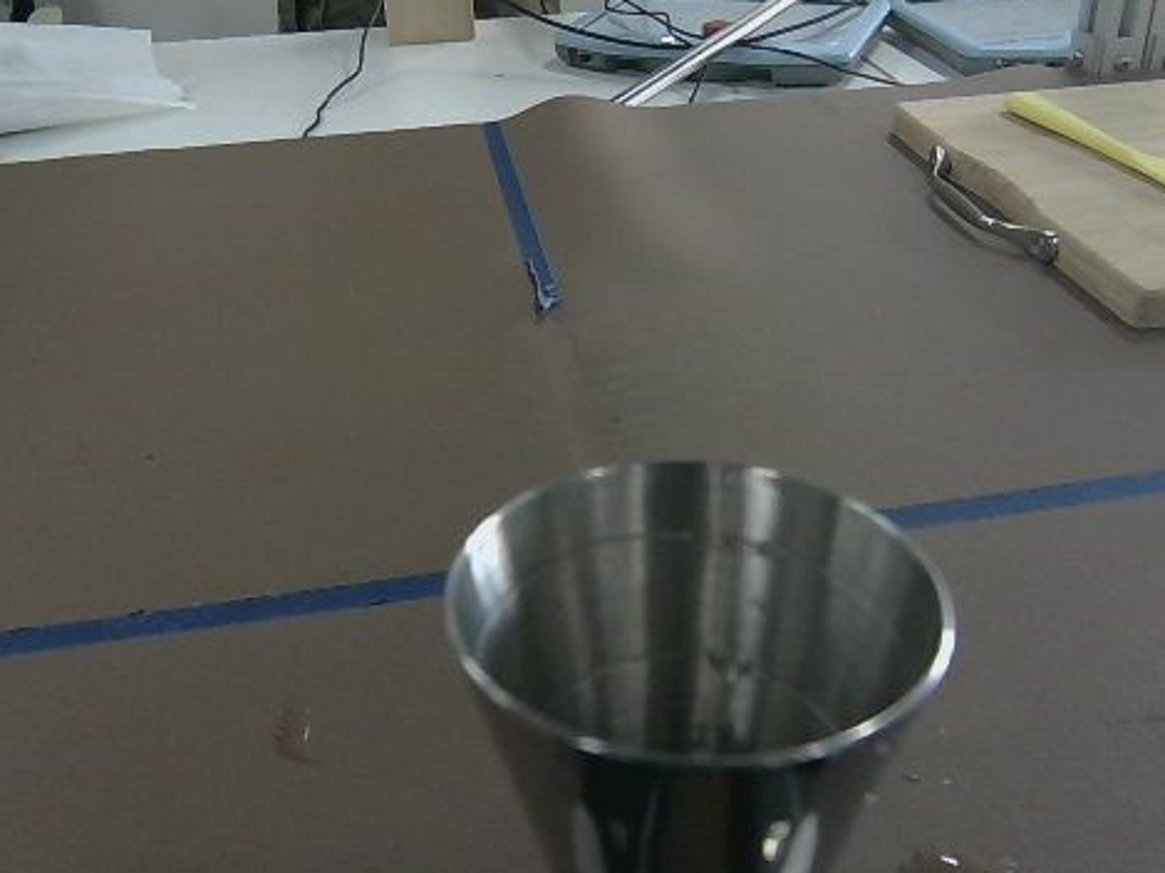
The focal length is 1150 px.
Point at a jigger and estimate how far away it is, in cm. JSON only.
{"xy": [700, 648], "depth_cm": 21.3}
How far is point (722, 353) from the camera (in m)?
0.430
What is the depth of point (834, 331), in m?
0.442
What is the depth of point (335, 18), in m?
1.583
